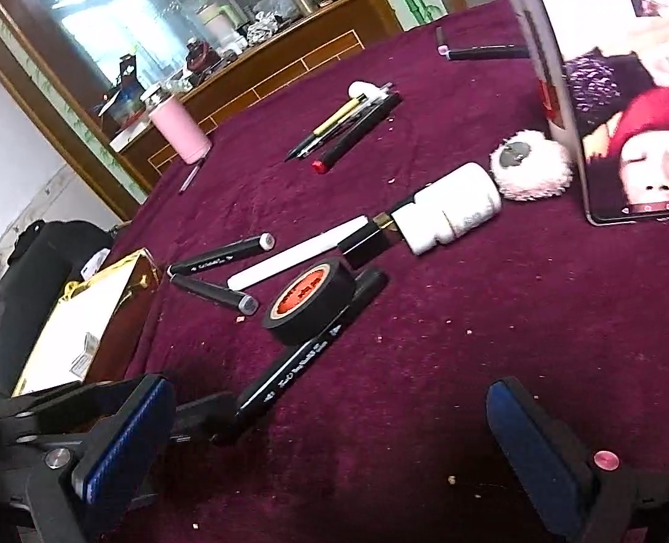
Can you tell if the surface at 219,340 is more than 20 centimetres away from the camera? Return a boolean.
True

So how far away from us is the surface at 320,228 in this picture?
31.0 centimetres.

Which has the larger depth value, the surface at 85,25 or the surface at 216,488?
The surface at 85,25.

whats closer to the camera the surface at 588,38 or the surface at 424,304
The surface at 588,38.

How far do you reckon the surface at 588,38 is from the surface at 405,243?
17.1 centimetres.

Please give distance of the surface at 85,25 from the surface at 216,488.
189.6 centimetres.

